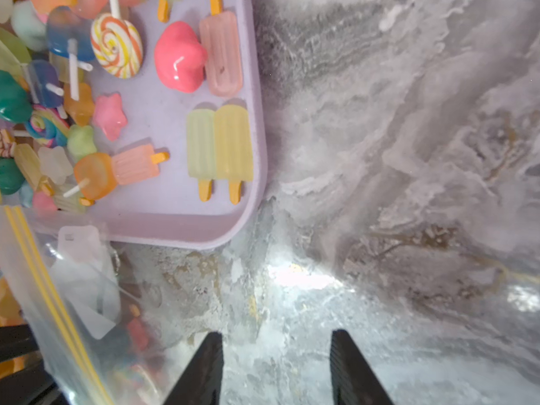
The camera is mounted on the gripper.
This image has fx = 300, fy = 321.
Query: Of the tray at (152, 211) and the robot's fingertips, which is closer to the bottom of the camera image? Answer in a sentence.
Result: The robot's fingertips are nearer the bottom of the camera image than the tray at (152, 211).
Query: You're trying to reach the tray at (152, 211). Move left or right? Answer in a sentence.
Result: The side of the gripper that the tray at (152, 211) is on is the left.
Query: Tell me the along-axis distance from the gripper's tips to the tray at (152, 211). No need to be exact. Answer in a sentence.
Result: Moving straight along its axis, the tool tip reaches the level of the tray at (152, 211) after 0.06 m.
